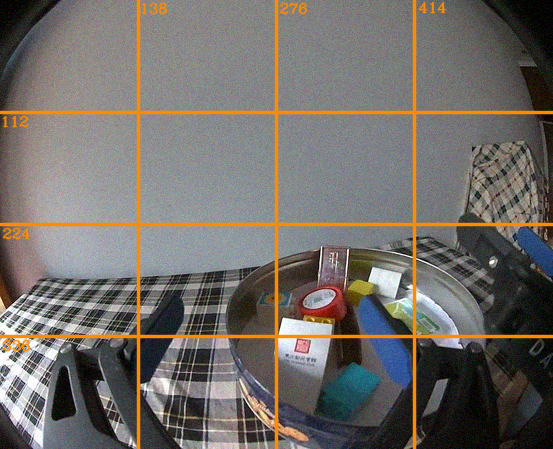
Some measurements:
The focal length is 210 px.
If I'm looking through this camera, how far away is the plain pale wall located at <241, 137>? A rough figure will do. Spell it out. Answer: three hundred forty-one millimetres
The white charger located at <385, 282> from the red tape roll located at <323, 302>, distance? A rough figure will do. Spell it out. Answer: one hundred eight millimetres
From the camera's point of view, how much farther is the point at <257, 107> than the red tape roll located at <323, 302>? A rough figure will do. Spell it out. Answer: one hundred eight millimetres
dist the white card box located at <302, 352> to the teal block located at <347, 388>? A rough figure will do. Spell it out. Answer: forty-six millimetres
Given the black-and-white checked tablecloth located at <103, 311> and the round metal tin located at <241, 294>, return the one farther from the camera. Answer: the black-and-white checked tablecloth
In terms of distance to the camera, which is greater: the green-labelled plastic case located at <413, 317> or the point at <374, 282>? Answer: the point at <374, 282>
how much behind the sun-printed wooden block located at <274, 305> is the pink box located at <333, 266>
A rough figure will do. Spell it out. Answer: forty-one millimetres
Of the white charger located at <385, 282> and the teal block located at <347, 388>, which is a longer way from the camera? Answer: the white charger
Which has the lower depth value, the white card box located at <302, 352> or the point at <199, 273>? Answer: the white card box located at <302, 352>
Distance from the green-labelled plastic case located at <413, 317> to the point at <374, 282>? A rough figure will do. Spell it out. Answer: eighty-nine millimetres
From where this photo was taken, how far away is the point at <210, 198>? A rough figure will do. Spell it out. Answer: three hundred sixty-seven millimetres
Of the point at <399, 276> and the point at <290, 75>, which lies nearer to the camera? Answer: the point at <399, 276>
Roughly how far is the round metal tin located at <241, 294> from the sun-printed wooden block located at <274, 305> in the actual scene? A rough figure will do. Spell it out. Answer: forty millimetres
